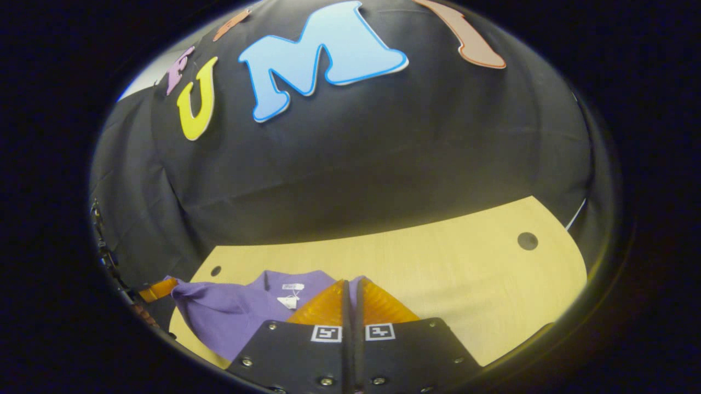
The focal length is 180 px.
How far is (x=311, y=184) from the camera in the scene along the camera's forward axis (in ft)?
1.215

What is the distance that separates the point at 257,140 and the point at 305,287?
0.373 m

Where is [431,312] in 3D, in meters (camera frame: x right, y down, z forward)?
(0.117, 0.182, 0.189)

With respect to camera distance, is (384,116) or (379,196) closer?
(384,116)

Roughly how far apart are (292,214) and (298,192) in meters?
0.076

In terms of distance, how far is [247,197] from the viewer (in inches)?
17.22

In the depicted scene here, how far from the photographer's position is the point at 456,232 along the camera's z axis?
31.1cm

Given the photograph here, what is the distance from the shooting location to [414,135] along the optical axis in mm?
277

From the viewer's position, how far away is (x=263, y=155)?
361 mm

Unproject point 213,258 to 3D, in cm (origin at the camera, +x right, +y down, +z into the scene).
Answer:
(-49.0, 23.1, 45.5)

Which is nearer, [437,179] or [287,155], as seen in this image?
[437,179]

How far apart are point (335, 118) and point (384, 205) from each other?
219mm

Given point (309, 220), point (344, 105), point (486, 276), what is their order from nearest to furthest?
1. point (486, 276)
2. point (344, 105)
3. point (309, 220)

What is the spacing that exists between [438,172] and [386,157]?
4.19 inches

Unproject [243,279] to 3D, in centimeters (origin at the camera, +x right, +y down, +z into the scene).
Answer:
(-27.4, 22.4, 34.5)

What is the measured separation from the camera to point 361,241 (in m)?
0.384

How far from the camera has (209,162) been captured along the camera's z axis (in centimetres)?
41.4

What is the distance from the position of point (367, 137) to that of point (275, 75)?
0.865 feet

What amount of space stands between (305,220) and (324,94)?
0.325m

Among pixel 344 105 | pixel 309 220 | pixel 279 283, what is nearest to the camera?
pixel 344 105

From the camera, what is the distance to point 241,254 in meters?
0.452

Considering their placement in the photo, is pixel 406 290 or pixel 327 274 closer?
pixel 406 290

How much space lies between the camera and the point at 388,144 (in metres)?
0.295
